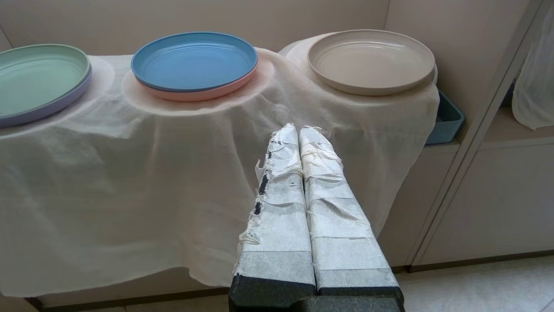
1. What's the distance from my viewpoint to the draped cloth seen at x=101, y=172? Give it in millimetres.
415 millimetres
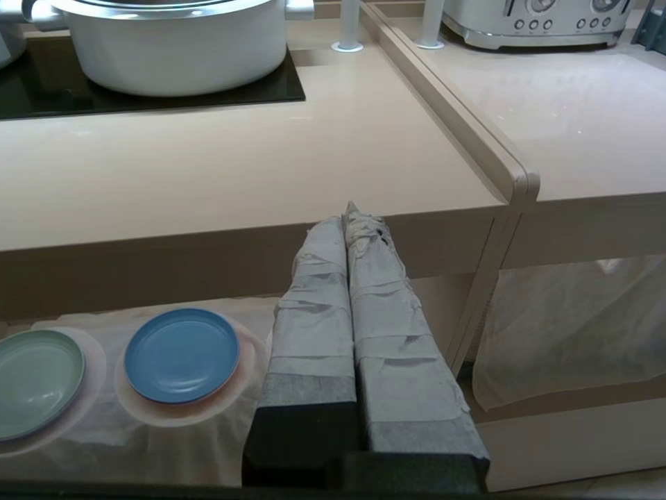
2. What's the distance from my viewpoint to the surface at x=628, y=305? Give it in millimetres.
784 millimetres
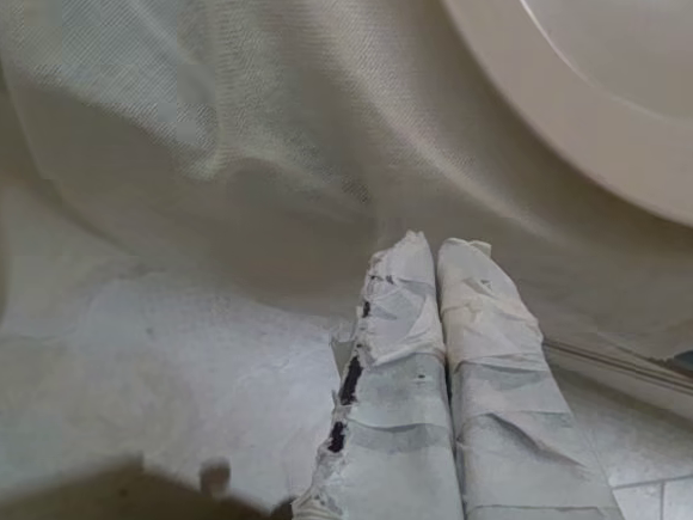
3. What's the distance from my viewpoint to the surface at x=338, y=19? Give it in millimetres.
177 millimetres
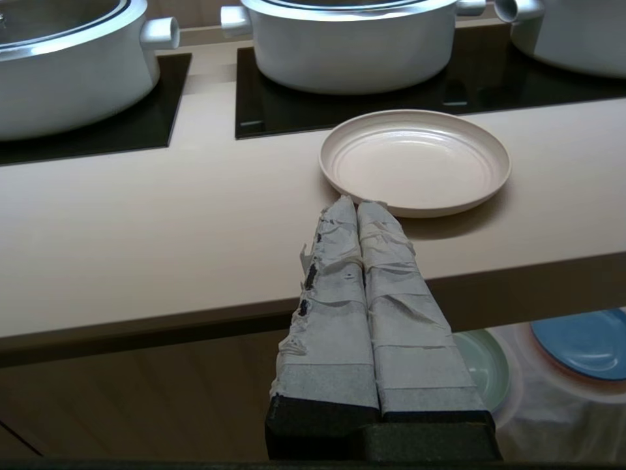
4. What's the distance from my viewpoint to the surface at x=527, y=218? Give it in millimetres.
390 millimetres
